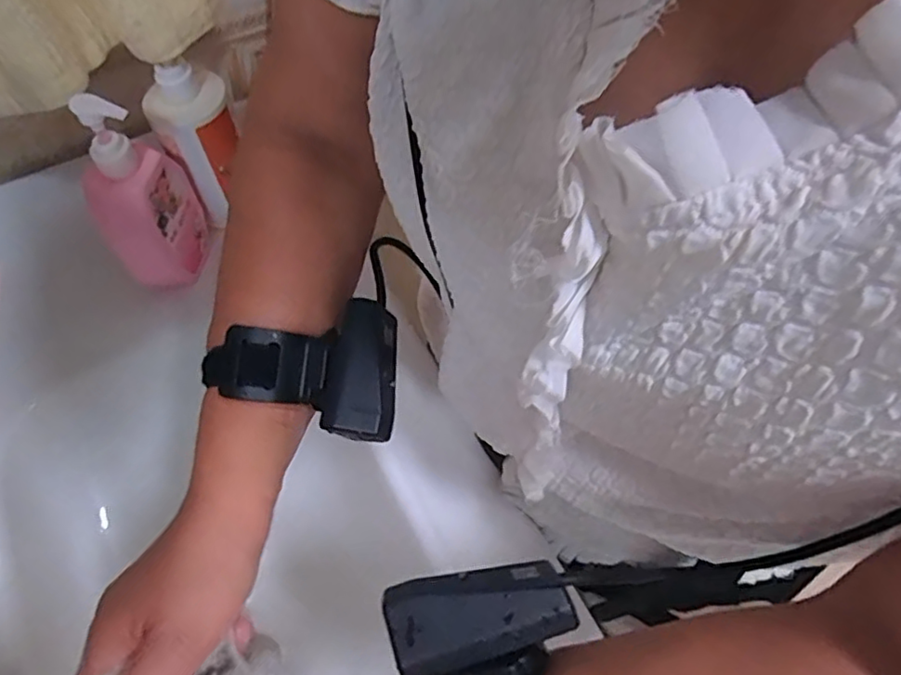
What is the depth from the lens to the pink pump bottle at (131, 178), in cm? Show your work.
Edge pixels: (89, 93), (181, 286)
Physical size parallel to the image plane ≈ 17.3 cm
Size in pixels = √((181 - 89)² + (286 - 93)²) = 214 px
Focal length ≈ 610 px
Distance from the camera = focal length × physical size / size in pixels = 610 × 17.3 / 214 = 49.3 cm
